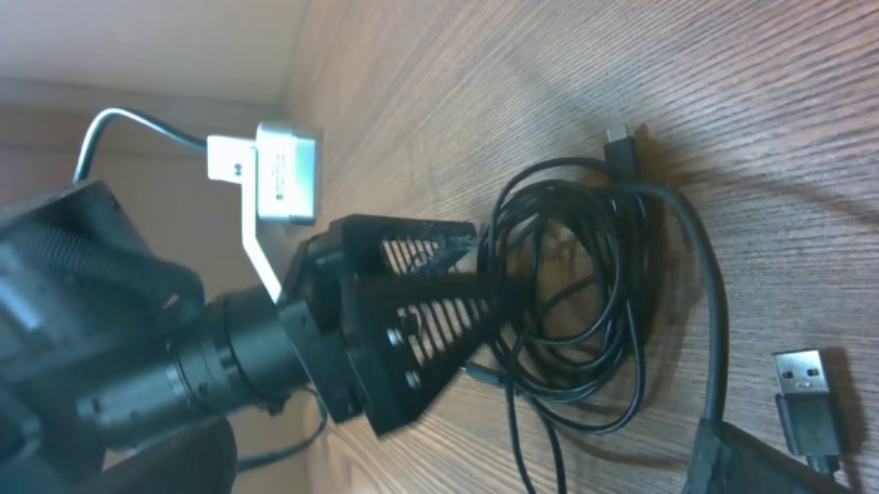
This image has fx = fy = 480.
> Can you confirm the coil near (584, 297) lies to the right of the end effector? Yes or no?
Yes.
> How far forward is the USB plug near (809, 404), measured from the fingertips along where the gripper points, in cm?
3.8 centimeters.
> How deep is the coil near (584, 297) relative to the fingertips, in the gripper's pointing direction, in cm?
12.5 centimeters.
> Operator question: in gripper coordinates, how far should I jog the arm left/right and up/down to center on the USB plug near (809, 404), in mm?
98 millimeters to the right, then 22 millimeters down.
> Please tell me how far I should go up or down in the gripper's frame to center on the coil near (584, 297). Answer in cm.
3.4 centimeters down.
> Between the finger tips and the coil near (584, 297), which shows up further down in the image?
The finger tips.
